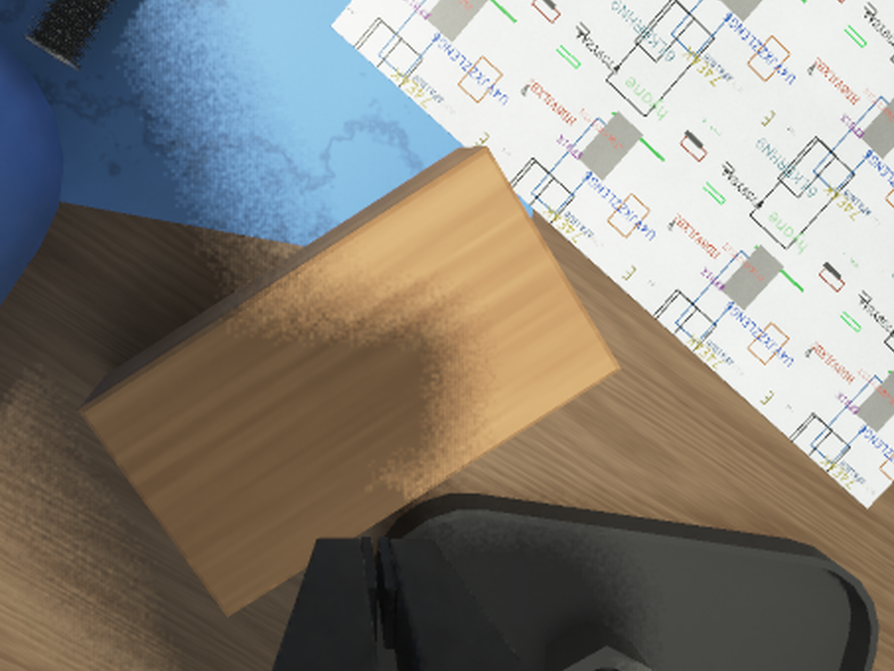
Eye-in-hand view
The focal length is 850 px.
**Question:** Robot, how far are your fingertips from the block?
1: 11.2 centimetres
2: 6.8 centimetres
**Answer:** 2: 6.8 centimetres

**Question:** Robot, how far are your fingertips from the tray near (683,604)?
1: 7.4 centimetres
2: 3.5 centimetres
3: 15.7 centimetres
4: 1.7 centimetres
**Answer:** 3: 15.7 centimetres

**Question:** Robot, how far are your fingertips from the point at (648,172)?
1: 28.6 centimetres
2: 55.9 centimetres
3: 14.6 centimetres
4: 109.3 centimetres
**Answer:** 3: 14.6 centimetres

